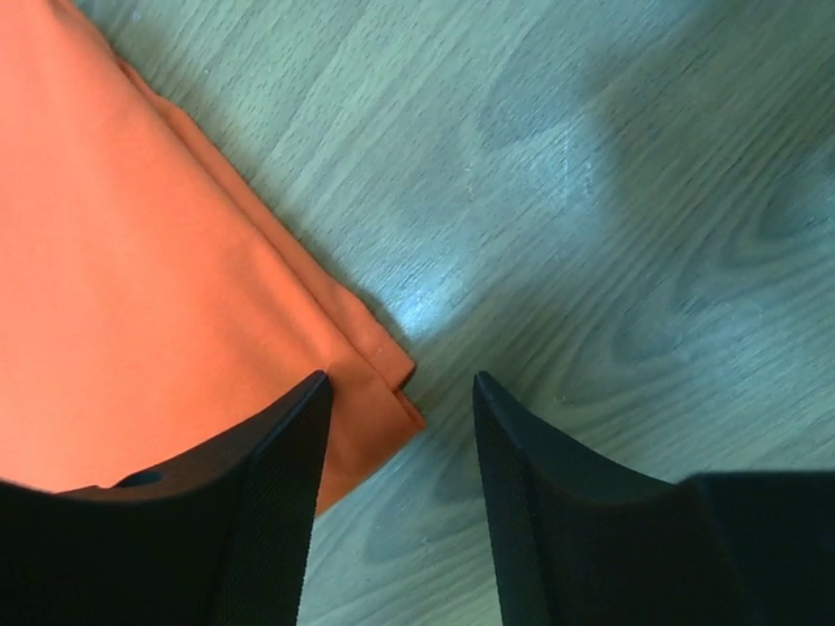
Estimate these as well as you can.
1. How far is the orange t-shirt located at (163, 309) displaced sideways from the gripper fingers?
Approximately 7.2 cm to the left.
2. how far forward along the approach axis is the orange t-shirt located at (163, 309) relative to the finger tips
2.0 cm.
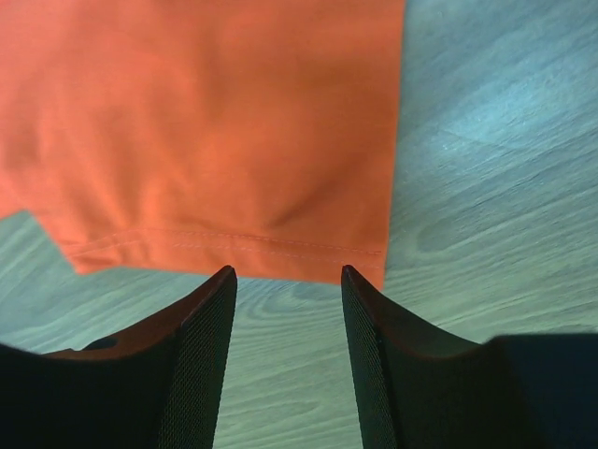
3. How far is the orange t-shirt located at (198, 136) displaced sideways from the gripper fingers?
Approximately 3.6 cm to the left.
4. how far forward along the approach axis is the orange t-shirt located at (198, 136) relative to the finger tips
4.5 cm.
